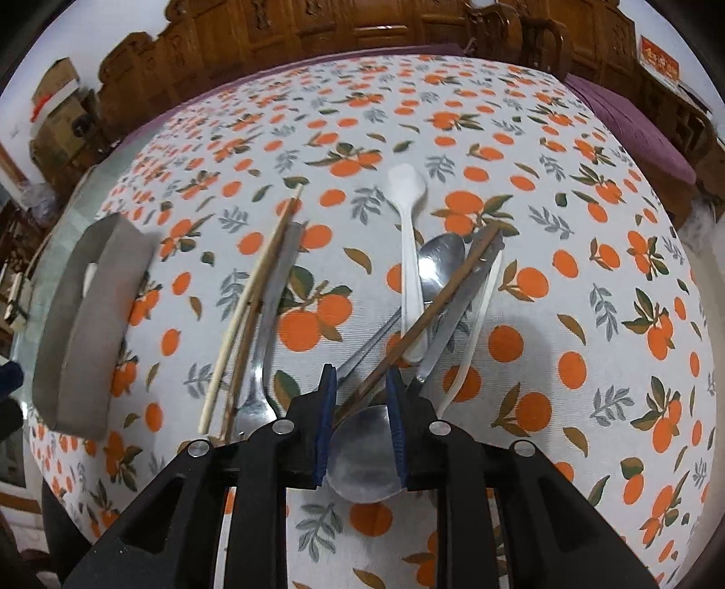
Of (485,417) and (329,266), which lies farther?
(329,266)

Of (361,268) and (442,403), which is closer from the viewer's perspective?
(442,403)

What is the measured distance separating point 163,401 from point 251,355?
81 millimetres

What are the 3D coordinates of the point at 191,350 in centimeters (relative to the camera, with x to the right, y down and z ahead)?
(-11.5, 3.0, 16.3)

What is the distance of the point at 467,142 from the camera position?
0.685 feet

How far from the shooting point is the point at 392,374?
0.115 metres

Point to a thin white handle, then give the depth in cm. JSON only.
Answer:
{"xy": [476, 326], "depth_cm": 14.1}

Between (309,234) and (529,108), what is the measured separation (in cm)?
32.0

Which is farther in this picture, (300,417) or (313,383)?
(313,383)

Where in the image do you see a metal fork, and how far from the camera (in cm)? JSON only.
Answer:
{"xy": [268, 326], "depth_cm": 16.0}

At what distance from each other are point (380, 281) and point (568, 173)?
0.681 feet

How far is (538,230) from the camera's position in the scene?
0.523ft

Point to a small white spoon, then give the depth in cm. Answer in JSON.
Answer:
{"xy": [410, 245], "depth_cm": 15.8}

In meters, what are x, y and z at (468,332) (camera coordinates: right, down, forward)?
(0.057, 0.014, 0.140)

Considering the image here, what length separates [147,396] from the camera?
15.3 cm

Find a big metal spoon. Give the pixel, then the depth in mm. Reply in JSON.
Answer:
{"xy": [363, 458], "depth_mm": 105}

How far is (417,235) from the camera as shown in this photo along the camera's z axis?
17.1 cm

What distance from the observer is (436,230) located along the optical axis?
17.1cm

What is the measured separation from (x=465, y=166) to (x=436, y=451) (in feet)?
0.678

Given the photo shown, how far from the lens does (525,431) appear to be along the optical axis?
0.371ft

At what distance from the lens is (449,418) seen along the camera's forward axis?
0.406 ft
